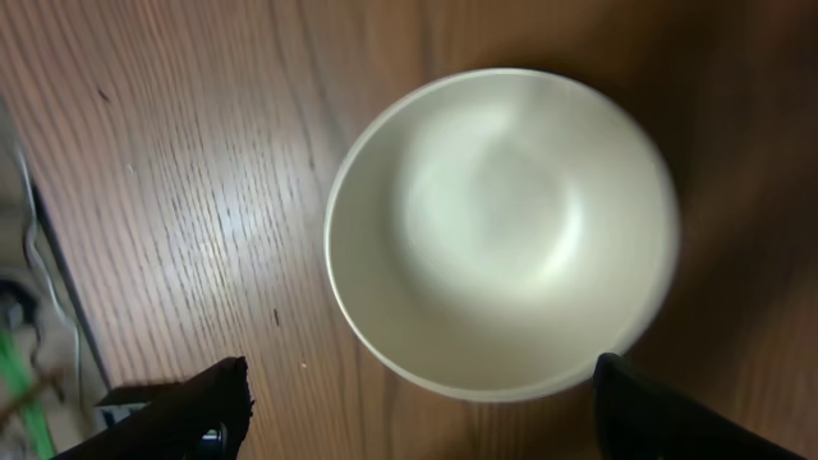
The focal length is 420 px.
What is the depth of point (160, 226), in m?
0.270
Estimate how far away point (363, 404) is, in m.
0.305
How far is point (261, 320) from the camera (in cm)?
28.7
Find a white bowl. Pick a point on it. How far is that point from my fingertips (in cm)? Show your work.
Where the fingertips would meet: at (407, 378), depth ≈ 9.5 cm
White bowl: at (501, 231), depth ≈ 26.5 cm
Forward = object depth - fingertip depth = 26.5 - 9.5 = 17.0 cm
Right of the fingertips ≈ 5.8 cm
Down from the fingertips ≈ -3.3 cm
Distance = sqrt(forward^2 + right^2 + down^2) = sqrt(17.0^2 + 5.8^2 + (-3.3)^2) = 18.3 cm
